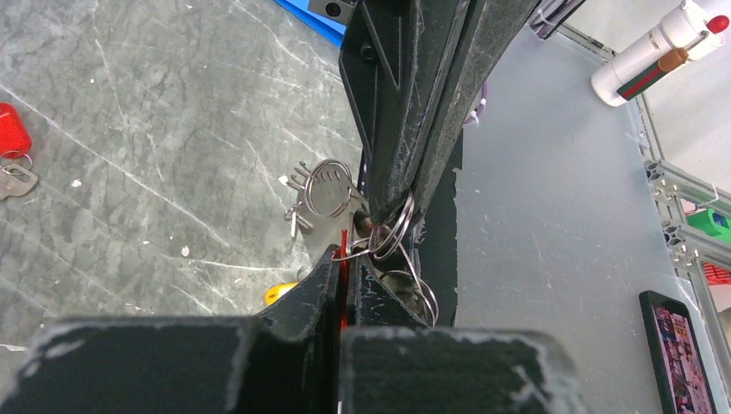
Input: If this photo were printed on thin paper, held up to a light and viewed from the back, on which side would the red-headed key @ (19, 151) be: right or left?
Output: right
Input: For a person standing where the camera is and facing the same way, which hand, left or right, is nearer to the silver key @ (19, 183)?
Output: left
Input: If this photo were printed on thin paper and viewed from the front, which side would the silver key @ (19, 183) be on, left or right?
Output: left
